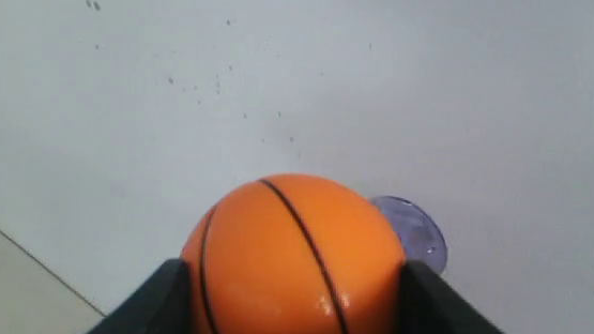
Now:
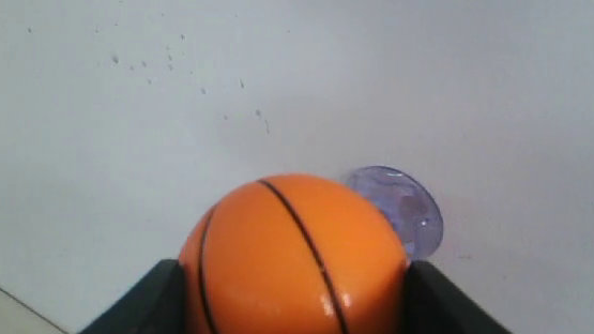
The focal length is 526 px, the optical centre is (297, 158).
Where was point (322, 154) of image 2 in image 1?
[345, 181]
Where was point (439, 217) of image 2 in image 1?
[443, 246]
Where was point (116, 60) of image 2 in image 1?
[170, 80]
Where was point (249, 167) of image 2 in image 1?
hidden
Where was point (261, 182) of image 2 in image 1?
moved
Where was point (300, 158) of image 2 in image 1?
hidden
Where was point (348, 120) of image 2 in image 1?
[369, 154]
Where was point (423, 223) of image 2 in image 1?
[429, 251]
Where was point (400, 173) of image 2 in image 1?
[410, 204]
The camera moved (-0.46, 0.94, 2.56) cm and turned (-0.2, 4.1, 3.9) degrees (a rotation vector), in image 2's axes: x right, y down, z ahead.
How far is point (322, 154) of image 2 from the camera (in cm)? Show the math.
In image 1: (345, 181)
Lens distortion: small
Corrected for the turn = (345, 181) rotated by (0.2, -4.1, -3.9) degrees = (309, 177)
Parallax in y = 177 − 154 = 23 px
Pixels from centre = 177 − 158 = 19 px
Depth = (focal length × move down − pixels from centre × move ahead) / parallax = (526 × 0.94 − 19 × 2.56) / 23 = (494.44 − 48.64) / 23 = 445.8 / 23 = 19.4 cm
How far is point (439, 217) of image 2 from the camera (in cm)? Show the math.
In image 1: (443, 246)
Lens distortion: small
Corrected for the turn = (443, 246) rotated by (0.2, -4.1, -3.9) degrees = (409, 234)
Parallax in x = 409 − 439 = -30 px
Pixels from centre = 409 − 297 = 112 px
Depth = (focal length × move right − pixels from centre × move ahead) / parallax = (526 × (-0.46) − 112 × 2.56) / (-30) = (-241.96 − 286.72) / (-30) = -528.68 / (-30) = 17.6 cm
